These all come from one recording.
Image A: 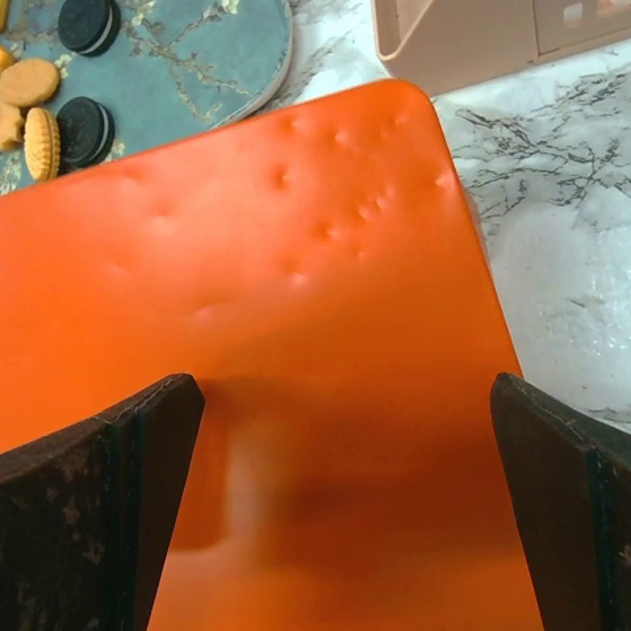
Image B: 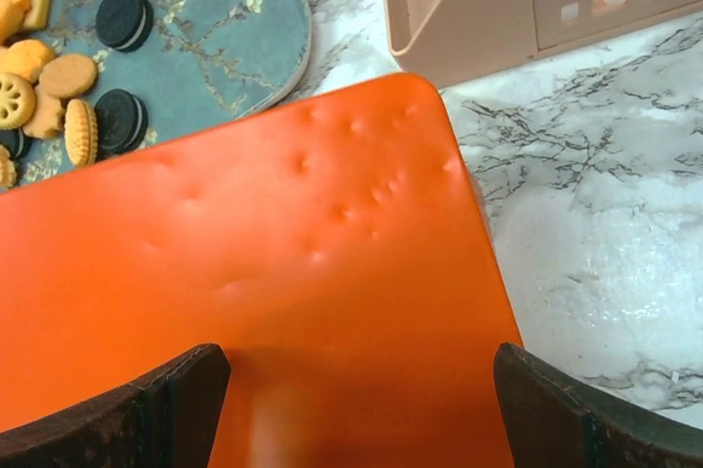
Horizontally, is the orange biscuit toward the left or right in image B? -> left
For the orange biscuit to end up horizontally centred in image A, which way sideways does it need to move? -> right
